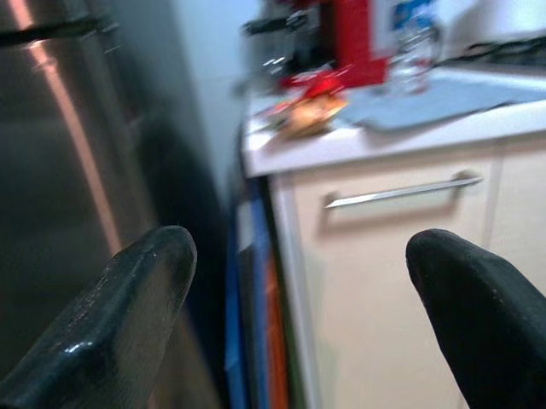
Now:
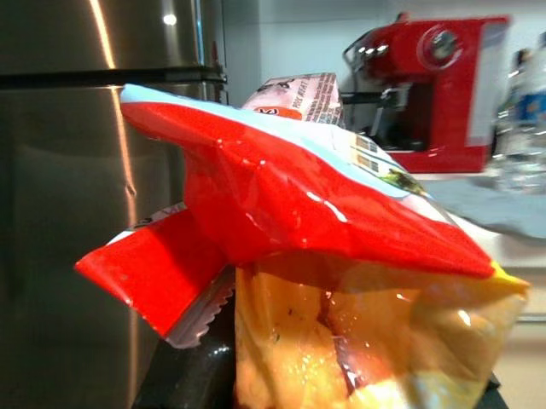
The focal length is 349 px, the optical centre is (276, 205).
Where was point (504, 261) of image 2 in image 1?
[368, 151]
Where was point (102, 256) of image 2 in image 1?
moved
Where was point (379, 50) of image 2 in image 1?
out of view
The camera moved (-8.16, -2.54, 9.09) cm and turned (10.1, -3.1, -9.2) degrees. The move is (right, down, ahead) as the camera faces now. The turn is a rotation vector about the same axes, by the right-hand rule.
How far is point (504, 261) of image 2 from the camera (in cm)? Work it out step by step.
Same point in image 1: (368, 151)
Lens distortion: small
Corrected for the turn = (368, 151) rotated by (-10.1, 3.1, 9.2) degrees = (390, 229)
Disparity in x = 390 − 504 = -114 px
Pixels from centre = 390 − 276 = 114 px
Depth = (focal length × move right − pixels from centre × move ahead) / disparity = (349 × (-8.16) − 114 × 9.09) / (-114) = (-2847.84 − 1036.26) / (-114) = -3884.1 / (-114) = 34.1 cm
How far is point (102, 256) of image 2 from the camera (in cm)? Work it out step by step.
Same point in image 1: it moved, so can't triangulate
Depth ≈ 6.1 cm
